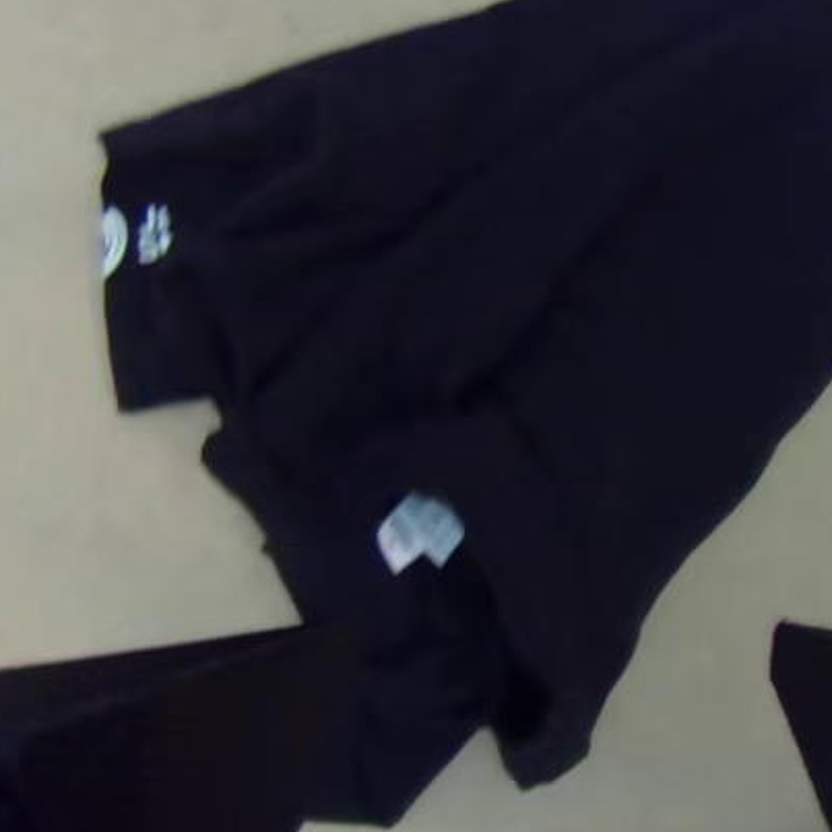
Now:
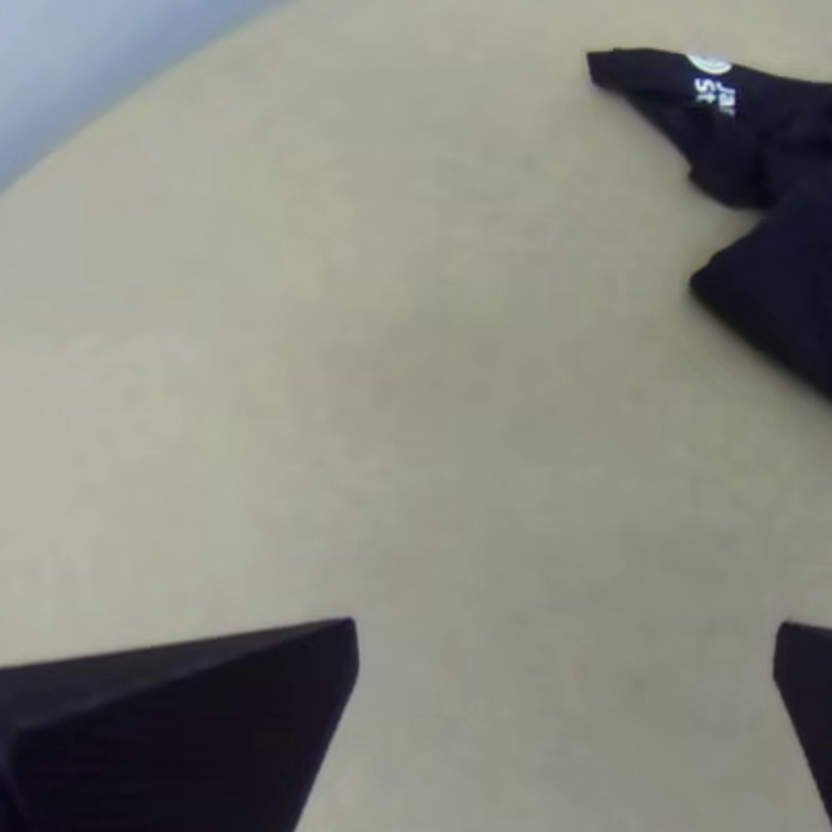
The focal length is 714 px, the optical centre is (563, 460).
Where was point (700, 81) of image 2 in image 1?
out of view
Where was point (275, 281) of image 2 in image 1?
out of view
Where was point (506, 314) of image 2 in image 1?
out of view
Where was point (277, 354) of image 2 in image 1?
out of view
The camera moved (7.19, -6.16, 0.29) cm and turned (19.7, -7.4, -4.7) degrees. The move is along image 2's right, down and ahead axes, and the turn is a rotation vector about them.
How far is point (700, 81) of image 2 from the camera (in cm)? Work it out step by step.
Same point in image 1: out of view, so can't triangulate
Depth by eye ≈ 30.7 cm
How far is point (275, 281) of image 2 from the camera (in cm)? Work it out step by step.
Same point in image 1: out of view, so can't triangulate
Depth by eye ≈ 29.1 cm
